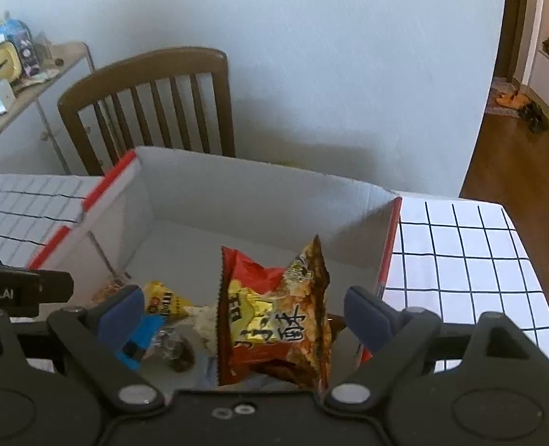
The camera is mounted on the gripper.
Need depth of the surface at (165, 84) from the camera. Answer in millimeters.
About 879 mm
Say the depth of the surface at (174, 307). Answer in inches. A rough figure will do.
About 13 in
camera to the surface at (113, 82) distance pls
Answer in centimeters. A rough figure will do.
About 78 cm
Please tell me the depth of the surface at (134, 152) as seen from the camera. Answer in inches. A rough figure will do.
About 14 in
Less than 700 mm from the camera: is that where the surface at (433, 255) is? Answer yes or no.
Yes
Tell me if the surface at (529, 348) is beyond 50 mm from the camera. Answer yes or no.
Yes
